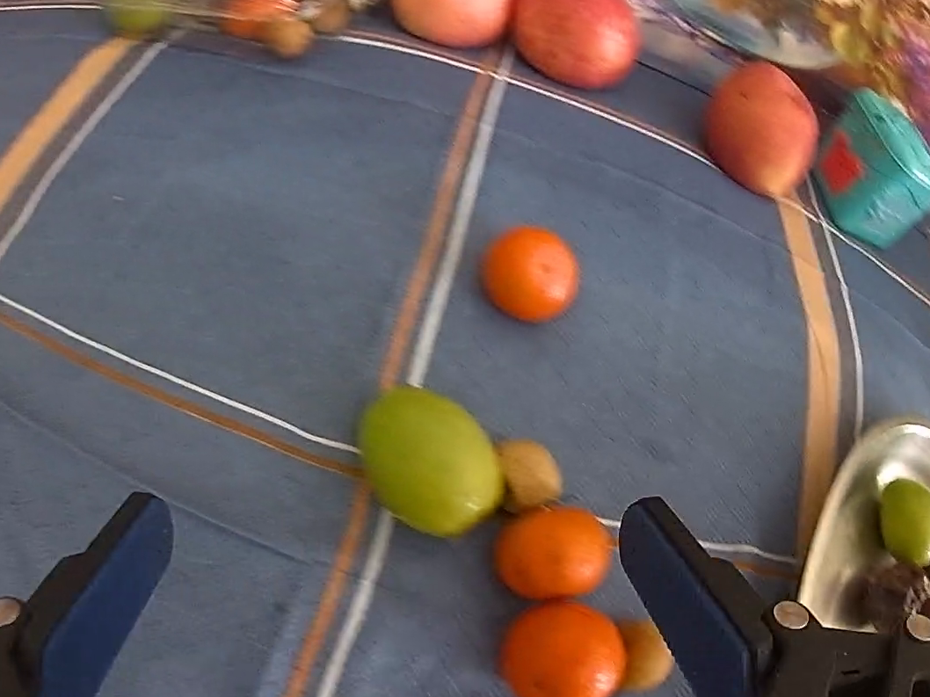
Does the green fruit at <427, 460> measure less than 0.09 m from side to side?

yes

